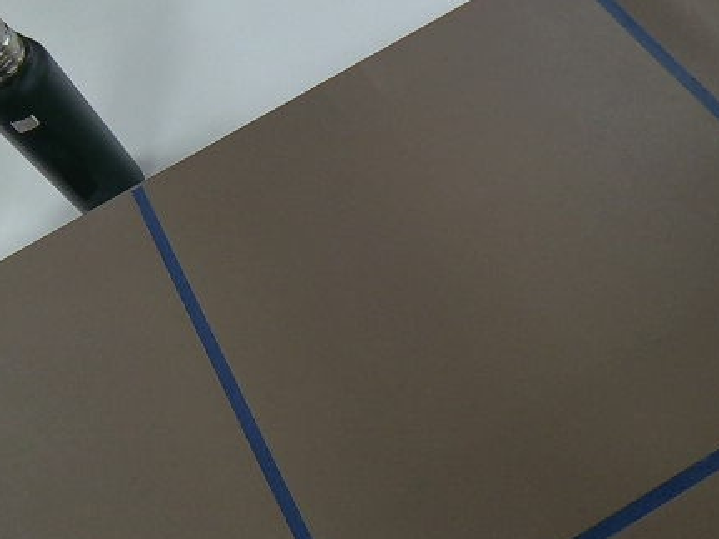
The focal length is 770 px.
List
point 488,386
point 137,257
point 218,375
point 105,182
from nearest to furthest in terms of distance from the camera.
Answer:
point 488,386, point 218,375, point 137,257, point 105,182

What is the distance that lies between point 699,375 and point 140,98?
0.599m

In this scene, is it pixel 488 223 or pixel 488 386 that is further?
pixel 488 223

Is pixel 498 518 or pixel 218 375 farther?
pixel 218 375

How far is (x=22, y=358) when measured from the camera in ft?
1.906

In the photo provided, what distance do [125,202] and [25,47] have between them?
0.444 ft

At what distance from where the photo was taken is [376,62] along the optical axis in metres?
0.642

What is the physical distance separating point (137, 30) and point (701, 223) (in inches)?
24.43

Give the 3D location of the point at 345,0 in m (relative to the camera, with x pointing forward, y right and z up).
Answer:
(0.820, -0.015, 0.281)

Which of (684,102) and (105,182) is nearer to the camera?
(684,102)

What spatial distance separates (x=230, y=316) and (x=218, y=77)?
0.337 metres

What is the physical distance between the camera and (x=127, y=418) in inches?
21.38

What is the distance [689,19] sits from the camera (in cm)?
60.3

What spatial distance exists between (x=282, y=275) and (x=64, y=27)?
49.4 cm

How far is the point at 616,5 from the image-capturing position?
62.2 cm

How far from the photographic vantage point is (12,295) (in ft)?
1.993

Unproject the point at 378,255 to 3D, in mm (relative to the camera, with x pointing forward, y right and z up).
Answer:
(564, 14, 10)

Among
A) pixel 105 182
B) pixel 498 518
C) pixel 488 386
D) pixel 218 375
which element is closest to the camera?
pixel 498 518

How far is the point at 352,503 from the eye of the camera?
48.9 cm

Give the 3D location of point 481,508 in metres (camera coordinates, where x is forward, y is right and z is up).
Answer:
(0.472, 0.075, -0.148)

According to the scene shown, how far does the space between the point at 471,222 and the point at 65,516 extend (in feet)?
1.139

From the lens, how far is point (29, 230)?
756mm

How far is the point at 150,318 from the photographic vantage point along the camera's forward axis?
0.576 metres
